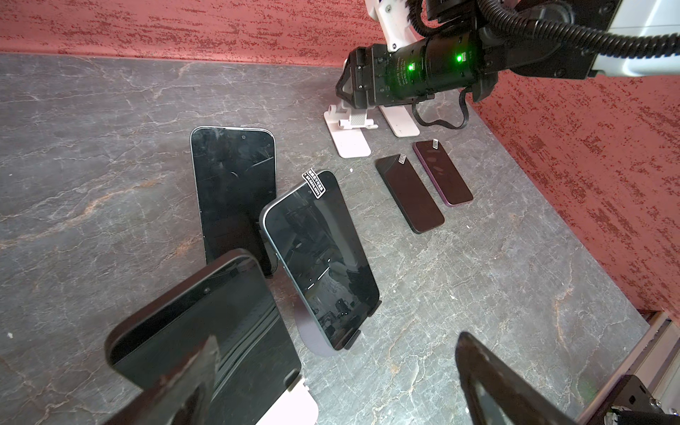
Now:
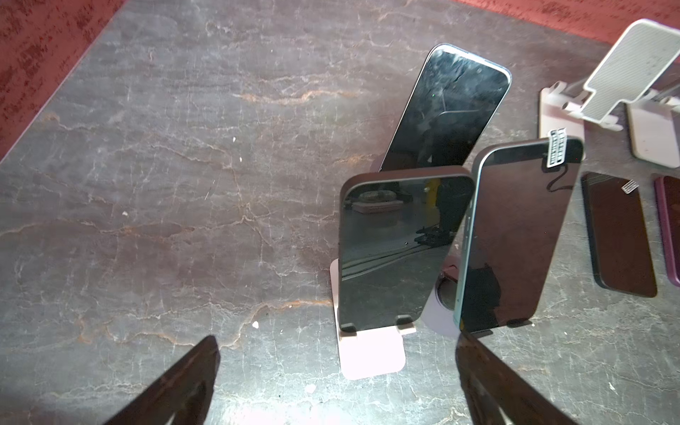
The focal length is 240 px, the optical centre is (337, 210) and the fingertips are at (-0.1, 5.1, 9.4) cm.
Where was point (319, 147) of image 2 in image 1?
[134, 256]
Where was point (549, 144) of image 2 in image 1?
[308, 184]
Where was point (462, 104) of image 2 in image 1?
[246, 166]
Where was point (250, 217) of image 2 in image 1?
[61, 399]
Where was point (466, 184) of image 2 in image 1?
[250, 260]
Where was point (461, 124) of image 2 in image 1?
[255, 182]
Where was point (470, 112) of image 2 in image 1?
[257, 170]
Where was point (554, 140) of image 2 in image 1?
[309, 180]
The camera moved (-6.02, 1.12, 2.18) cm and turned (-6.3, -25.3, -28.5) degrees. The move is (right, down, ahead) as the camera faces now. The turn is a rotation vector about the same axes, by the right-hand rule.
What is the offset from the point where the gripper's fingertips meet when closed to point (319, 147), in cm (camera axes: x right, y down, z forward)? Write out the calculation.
Match in image 1: (134, 256)
Lens distortion: small
Corrected for the turn = (134, 256) rotated by (6.3, 25.3, 28.5) degrees = (277, 165)
Parallax in x = 277 - 319 = -42 px
Pixels from centre = 277 - 337 = -60 px
Depth = (focal length · move right - pixels from centre · move ahead) / parallax = (240 · (-6.02) - (-60) · 2.18) / (-42) = (-1444.8 - (-130.8)) / (-42) = -1314 / (-42) = 31.3 cm
Right of the camera ≈ -2.3 cm
Down from the camera ≈ -7.7 cm
Offset = (right, down, depth) - fingertips = (-2.3, -7.7, 31.3) - (-0.1, 5.1, 9.4) = (-2.2, -12.8, 21.9) cm
Is that point where the fingertips would close? no
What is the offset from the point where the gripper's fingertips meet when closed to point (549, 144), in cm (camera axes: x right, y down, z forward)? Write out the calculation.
Match in image 1: (308, 184)
Lens distortion: small
Corrected for the turn = (308, 184) rotated by (6.3, 25.3, 28.5) degrees = (438, 171)
Parallax in x = 438 - 549 = -111 px
Pixels from centre = 438 - 337 = 101 px
Depth = (focal length · move right - pixels from centre · move ahead) / parallax = (240 · (-6.02) - 101 · 2.18) / (-111) = (-1444.8 - 220.18) / (-111) = -1664.98 / (-111) = 15.0 cm
Right of the camera ≈ 13.3 cm
Down from the camera ≈ -3.9 cm
Offset = (right, down, depth) - fingertips = (13.3, -3.9, 15.0) - (-0.1, 5.1, 9.4) = (13.4, -9.0, 5.6) cm
Is that point where the fingertips would close? no
